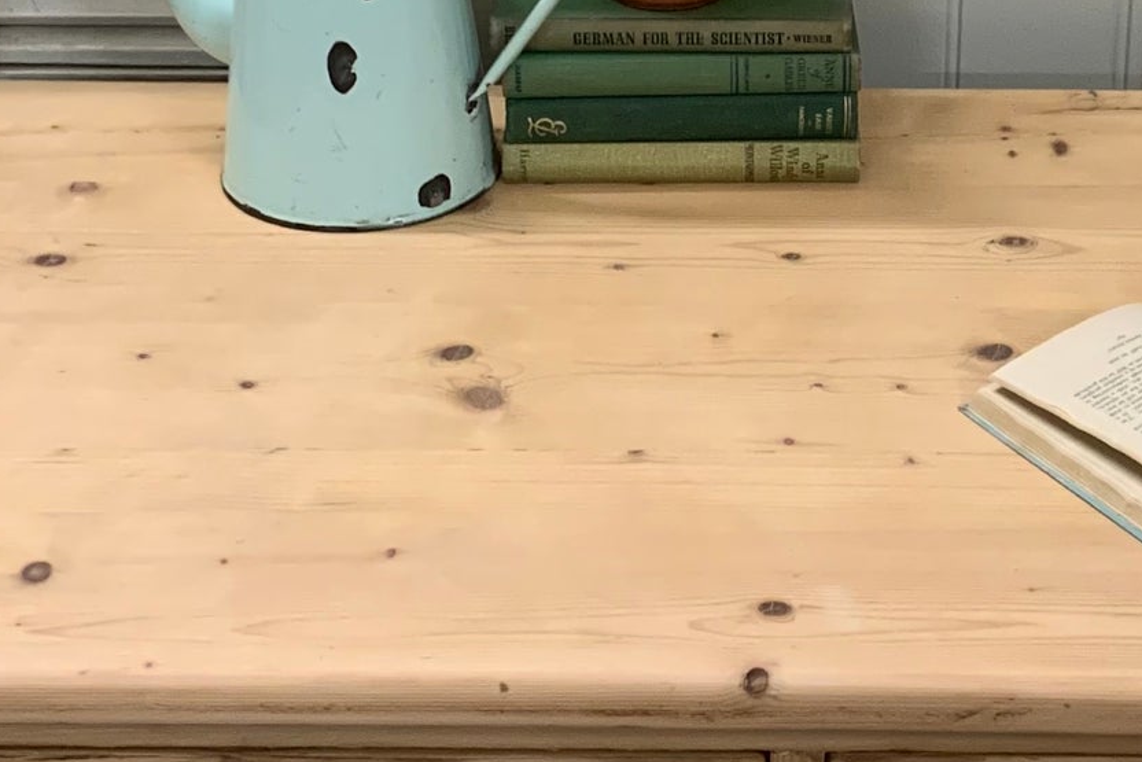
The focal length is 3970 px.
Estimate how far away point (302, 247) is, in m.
1.959
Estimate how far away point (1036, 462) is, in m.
1.792
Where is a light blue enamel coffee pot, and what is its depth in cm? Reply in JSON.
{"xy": [339, 7], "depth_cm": 193.5}
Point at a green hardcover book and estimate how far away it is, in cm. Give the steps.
Location: (740, 18)
Endpoints: (492, 7), (853, 0)
Apparent span = sqrt((853 - 492)^2 + (7 - 0)^2) = 361 px
True span: about 18.3 cm
Depth = focal length * true span / apparent span = 3970 * 18.3 / 361 = 201.2 cm
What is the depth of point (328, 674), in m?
1.661
